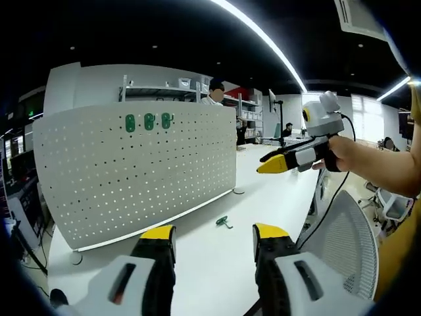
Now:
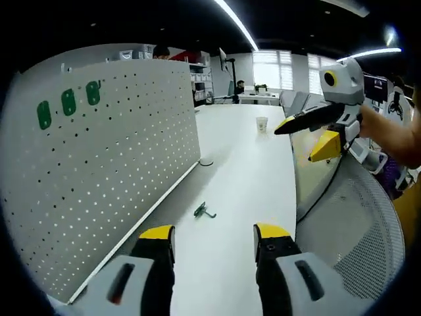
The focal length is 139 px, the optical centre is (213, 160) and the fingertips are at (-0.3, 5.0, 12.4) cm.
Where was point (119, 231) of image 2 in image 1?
[142, 223]
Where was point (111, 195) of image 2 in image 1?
[153, 193]
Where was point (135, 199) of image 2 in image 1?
[169, 202]
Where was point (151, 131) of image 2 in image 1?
[200, 157]
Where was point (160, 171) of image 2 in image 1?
[200, 187]
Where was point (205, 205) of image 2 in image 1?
[227, 219]
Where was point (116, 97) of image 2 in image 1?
[181, 127]
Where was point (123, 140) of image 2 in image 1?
[180, 157]
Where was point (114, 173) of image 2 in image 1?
[161, 179]
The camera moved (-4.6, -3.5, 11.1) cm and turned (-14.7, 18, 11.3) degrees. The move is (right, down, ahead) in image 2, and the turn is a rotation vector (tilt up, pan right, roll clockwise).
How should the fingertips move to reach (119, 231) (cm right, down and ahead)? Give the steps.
In image 1: (142, 223)
Lens distortion: too large to triangulate
Depth by eye ≈ 23.4 cm
Right of the camera ≈ -21.4 cm
Down from the camera ≈ 16.1 cm
From the fingertips = (right, down, depth) - fingertips = (-21.4, 16.1, 23.4) - (-0.3, 5.0, 12.4) = (-21.1, 11.1, 11.0) cm
Between the fingers? no
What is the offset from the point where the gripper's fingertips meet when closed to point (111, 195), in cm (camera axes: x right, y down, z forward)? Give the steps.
In image 1: (153, 193)
Lens distortion: too large to triangulate
Depth by eye ≈ 22.0 cm
Right of the camera ≈ -20.5 cm
Down from the camera ≈ 6.9 cm
From the fingertips = (right, down, depth) - fingertips = (-20.5, 6.9, 22.0) - (-0.3, 5.0, 12.4) = (-20.2, 1.9, 9.6) cm
Between the fingers? no
